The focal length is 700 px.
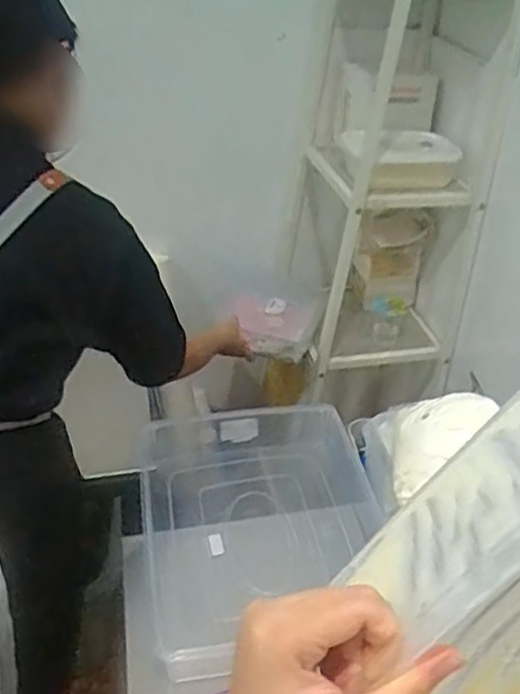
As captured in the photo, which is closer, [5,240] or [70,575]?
[5,240]

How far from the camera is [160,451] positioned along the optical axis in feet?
3.445

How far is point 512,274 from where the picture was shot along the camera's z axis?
55.87 inches

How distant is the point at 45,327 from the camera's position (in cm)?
80.5

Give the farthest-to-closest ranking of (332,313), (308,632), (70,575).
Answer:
(332,313), (70,575), (308,632)

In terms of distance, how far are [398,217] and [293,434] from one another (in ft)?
2.132

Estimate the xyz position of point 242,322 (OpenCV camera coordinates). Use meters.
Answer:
(-0.035, -0.053, 1.464)

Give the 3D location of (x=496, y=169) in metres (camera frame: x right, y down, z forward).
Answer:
(0.446, -0.336, 1.288)

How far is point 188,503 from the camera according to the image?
3.495ft

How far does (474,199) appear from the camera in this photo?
1.346m

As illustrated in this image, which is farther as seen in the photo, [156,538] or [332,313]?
[332,313]

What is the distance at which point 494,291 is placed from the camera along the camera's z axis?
4.733 feet

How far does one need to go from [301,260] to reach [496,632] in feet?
4.631

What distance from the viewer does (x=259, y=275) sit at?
1873 millimetres

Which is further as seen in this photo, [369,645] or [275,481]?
[275,481]

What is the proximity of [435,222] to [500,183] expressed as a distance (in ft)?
0.711

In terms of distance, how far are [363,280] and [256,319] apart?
12.75 inches

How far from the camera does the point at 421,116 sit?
1.504 meters

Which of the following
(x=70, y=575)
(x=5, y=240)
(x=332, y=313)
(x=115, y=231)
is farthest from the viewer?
(x=332, y=313)

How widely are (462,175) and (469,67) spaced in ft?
0.740

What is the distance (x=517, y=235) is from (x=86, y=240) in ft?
2.966

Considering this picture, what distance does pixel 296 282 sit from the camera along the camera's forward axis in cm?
179.1

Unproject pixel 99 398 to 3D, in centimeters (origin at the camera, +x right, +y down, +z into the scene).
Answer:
(-21.5, 6.8, 97.0)
